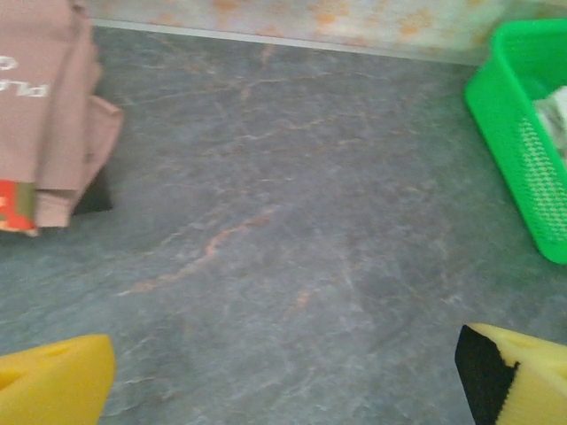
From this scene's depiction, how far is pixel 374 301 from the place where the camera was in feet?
1.32

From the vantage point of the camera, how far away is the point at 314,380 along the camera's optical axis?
0.36 meters

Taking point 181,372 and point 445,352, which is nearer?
point 181,372

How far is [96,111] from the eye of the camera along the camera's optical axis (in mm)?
317

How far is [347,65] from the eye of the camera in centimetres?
50.3

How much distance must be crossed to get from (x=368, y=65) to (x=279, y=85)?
153 mm

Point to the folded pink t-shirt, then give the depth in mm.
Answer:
(44,114), 274 mm

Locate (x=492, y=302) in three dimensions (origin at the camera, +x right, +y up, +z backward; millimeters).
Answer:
(279, -117, -452)

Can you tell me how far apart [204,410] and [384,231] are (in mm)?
283

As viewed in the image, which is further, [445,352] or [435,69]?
[435,69]

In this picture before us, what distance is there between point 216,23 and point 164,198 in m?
0.25

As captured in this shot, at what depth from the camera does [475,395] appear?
0.08 metres

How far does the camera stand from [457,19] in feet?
1.73

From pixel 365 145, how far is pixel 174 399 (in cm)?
37.0

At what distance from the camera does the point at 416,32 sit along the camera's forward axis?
0.54 metres

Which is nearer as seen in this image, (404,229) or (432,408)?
(432,408)

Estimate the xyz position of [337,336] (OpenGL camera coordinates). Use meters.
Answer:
(0.063, -0.134, -0.378)

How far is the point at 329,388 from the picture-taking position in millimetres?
359
